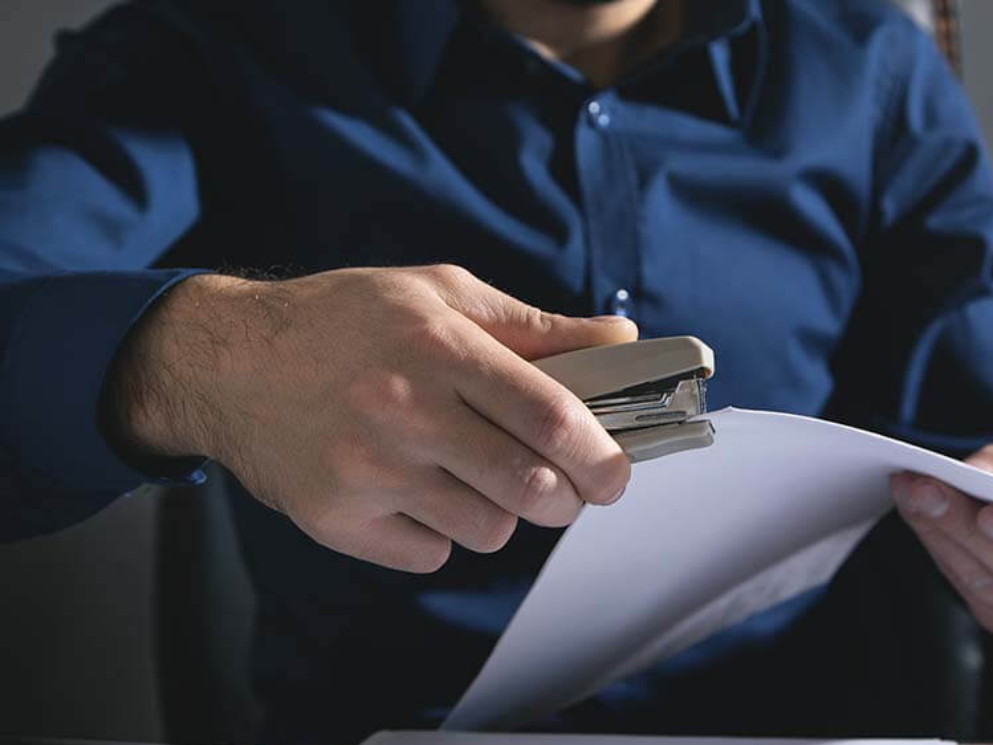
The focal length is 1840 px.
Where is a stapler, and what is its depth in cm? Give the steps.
Location: (642, 391)
Edge pixels: (538, 359), (711, 423)
Span in the image = sqrt((711 - 538)^2 + (423 - 359)^2) = 184 px
Actual span: about 6.3 cm
Distance from the camera = focal length * actual span / span in the image = 1840 * 6.3 / 184 = 63.0 cm
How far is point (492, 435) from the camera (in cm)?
62.6
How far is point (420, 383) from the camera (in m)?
0.623
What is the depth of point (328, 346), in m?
0.637
